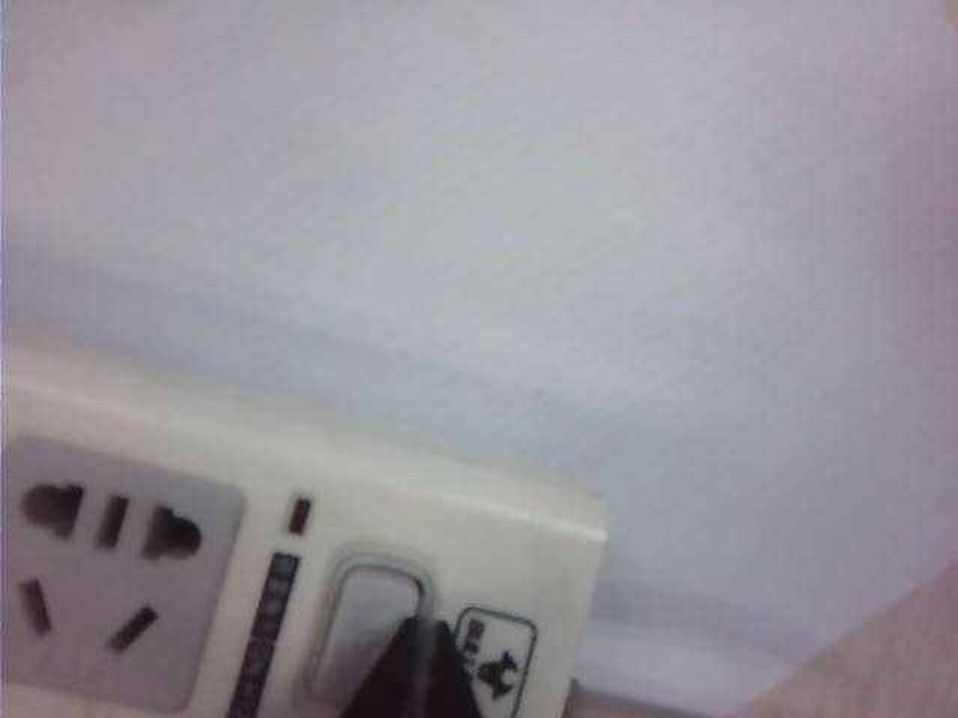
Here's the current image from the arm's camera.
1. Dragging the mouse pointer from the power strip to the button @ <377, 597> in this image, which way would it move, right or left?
Right
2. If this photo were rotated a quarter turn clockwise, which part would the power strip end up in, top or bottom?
Top
